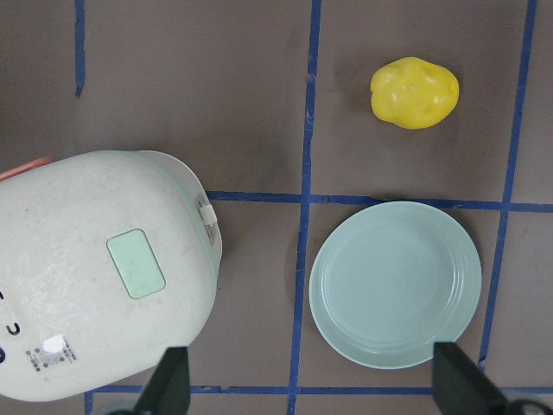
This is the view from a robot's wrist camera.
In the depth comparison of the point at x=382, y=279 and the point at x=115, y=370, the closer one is the point at x=115, y=370.
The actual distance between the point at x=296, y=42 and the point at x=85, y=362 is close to 0.35 meters.
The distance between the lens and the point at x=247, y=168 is 0.45 meters.
